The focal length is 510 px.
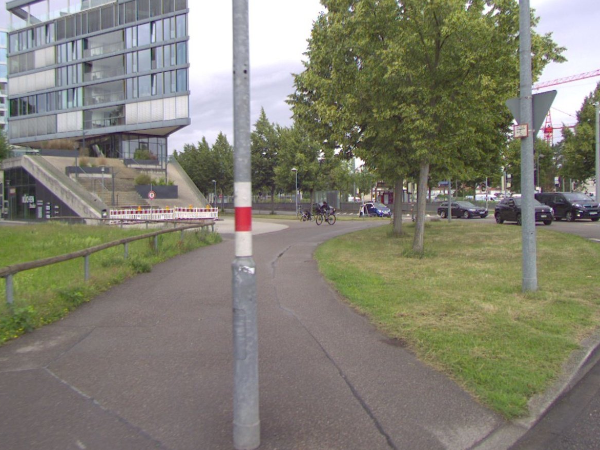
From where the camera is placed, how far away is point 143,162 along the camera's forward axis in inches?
2150

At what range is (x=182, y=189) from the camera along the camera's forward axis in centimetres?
5062

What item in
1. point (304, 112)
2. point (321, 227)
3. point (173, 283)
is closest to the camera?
point (173, 283)

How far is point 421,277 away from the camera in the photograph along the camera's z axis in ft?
34.1

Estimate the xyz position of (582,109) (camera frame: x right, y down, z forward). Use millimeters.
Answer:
(34572, -13824, 66184)

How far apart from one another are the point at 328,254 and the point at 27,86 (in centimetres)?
6596

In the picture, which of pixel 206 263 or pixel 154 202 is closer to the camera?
pixel 206 263

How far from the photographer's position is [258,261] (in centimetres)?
1323

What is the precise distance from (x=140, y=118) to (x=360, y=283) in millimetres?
52842

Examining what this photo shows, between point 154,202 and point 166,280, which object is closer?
point 166,280

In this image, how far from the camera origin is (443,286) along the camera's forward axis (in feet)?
29.7

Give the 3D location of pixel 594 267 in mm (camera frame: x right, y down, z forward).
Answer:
(5692, 782, 10625)

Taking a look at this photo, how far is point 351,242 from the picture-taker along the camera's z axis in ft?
62.1

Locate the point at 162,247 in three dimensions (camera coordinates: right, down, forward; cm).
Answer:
(-418, 66, 1503)

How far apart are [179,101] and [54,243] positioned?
128 ft

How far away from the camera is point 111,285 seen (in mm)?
9024

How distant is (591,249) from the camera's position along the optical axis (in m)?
13.6

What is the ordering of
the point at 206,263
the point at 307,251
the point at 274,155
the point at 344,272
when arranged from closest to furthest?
the point at 344,272
the point at 206,263
the point at 307,251
the point at 274,155

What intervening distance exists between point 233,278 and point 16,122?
69.3 metres

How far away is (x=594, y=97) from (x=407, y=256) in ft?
209

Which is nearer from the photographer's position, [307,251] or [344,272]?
[344,272]

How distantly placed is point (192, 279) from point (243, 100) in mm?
7238

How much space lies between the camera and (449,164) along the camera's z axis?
65.4 feet
